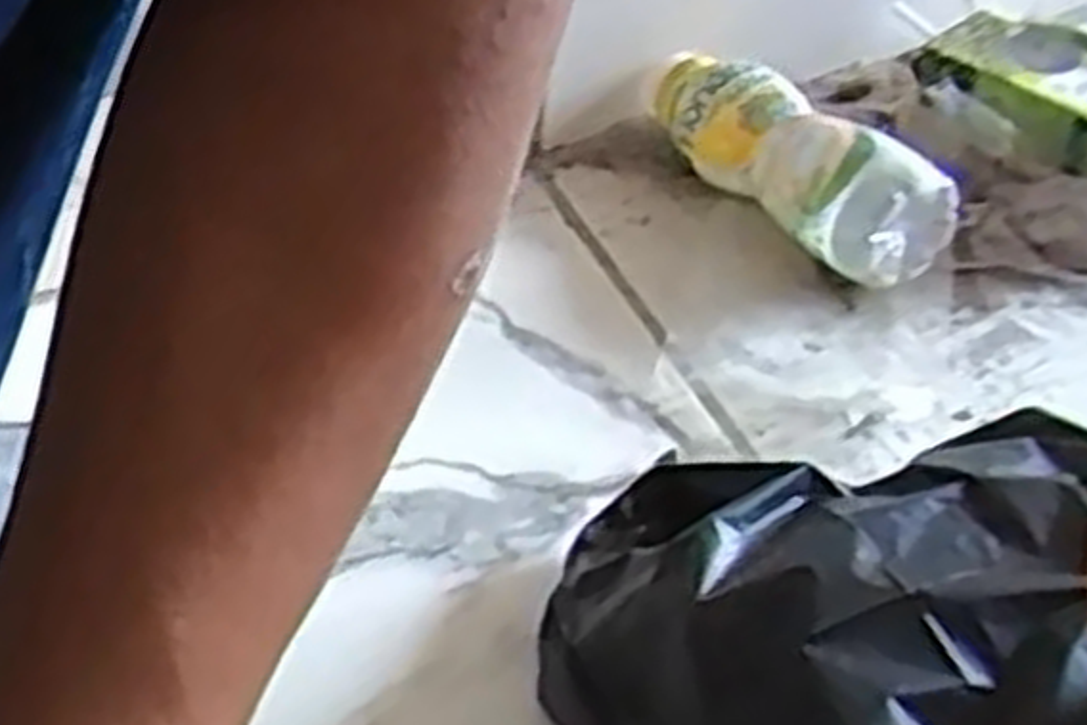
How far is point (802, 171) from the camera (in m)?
0.691
